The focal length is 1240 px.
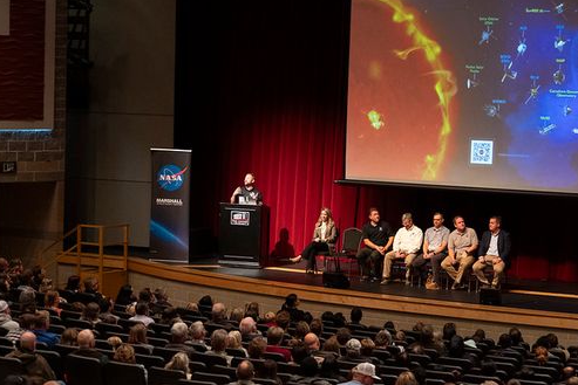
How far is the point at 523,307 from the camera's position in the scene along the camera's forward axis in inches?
600

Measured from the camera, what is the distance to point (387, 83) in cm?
1778

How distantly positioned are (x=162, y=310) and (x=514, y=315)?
176 inches

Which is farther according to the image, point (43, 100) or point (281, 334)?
point (43, 100)

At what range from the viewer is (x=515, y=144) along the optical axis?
1694cm

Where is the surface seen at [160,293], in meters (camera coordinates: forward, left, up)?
(14.47, 1.51, -1.18)

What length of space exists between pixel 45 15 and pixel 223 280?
4985 millimetres

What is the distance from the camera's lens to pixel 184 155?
17737 mm

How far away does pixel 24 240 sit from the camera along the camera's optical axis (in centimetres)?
1941

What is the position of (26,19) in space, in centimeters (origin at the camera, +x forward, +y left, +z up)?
(1827, 386, 255)

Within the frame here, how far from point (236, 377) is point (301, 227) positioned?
10.1m

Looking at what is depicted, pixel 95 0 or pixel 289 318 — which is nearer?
pixel 289 318

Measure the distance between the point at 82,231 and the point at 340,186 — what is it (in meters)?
4.30

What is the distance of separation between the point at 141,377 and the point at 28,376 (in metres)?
1.10

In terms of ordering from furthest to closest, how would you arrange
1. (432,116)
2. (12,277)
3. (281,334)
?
(432,116) > (12,277) > (281,334)

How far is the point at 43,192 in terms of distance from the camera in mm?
19213

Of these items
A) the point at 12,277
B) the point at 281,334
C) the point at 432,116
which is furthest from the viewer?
the point at 432,116

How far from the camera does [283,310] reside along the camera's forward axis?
1349 cm

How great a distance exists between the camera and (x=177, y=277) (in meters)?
17.4

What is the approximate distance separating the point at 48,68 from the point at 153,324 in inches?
301

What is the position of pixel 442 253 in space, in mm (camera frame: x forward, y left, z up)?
(16634, -2051, -817)

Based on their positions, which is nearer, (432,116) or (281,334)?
(281,334)

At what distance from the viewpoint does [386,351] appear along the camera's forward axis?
11074mm
